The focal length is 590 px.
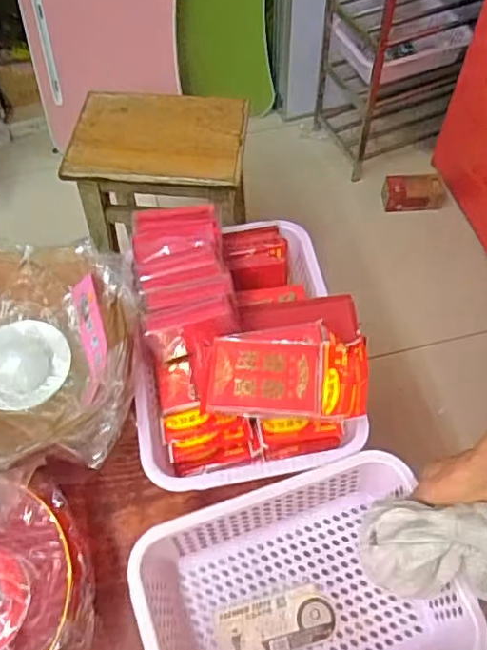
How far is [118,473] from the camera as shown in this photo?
721 mm

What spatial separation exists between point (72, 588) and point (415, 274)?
1.256m

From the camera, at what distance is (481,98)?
144.3cm

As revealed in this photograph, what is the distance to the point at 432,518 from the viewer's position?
540 millimetres

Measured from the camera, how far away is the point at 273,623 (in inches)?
24.36

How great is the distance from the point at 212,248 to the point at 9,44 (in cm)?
135.7

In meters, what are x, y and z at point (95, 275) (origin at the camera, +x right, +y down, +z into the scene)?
(-0.172, -0.056, 0.689)

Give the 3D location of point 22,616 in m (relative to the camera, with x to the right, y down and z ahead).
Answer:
(-0.230, 0.304, 0.604)

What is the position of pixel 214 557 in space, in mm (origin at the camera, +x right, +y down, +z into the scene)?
(-33, 262, 656)

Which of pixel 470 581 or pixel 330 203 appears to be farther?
pixel 330 203

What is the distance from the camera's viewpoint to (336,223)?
1.582 metres

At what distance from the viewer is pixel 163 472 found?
62.8 cm

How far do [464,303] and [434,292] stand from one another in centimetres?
8.9

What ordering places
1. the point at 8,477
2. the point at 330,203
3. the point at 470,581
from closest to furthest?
1. the point at 470,581
2. the point at 8,477
3. the point at 330,203

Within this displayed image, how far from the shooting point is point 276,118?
71.60 inches

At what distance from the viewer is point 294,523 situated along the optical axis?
0.671 meters

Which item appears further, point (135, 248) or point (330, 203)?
point (330, 203)

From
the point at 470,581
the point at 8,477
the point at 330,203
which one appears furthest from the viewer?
the point at 330,203

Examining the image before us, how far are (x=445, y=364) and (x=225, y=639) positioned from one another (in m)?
0.935

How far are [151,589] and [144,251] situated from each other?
0.385 meters

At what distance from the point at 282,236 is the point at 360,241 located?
0.817 metres

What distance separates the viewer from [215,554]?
65.7cm
